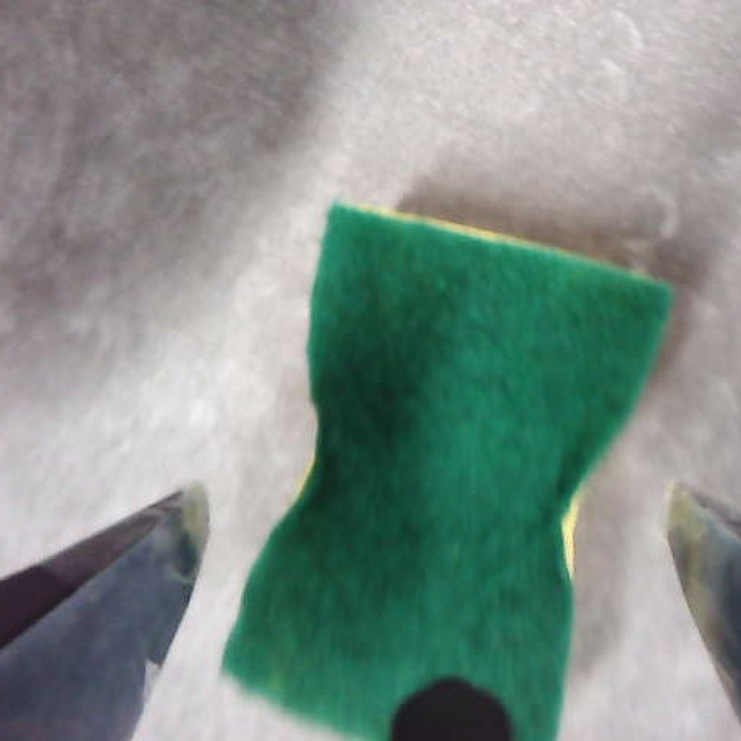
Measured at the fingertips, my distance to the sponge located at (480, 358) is 3 centimeters.
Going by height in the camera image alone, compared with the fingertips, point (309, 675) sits lower.
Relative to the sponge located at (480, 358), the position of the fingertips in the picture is lower.
